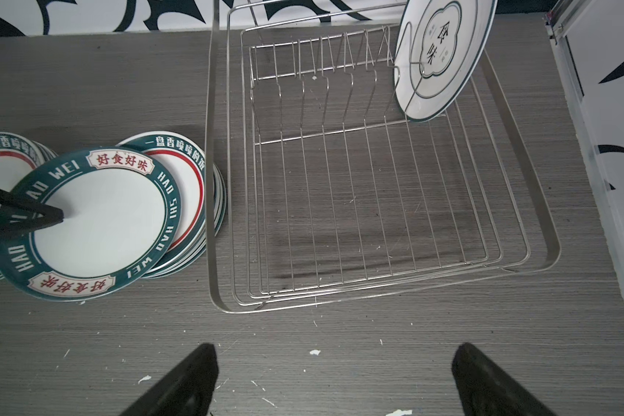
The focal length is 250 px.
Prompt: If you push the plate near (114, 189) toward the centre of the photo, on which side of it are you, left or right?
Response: left

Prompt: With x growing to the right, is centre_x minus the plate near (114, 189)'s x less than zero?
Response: no

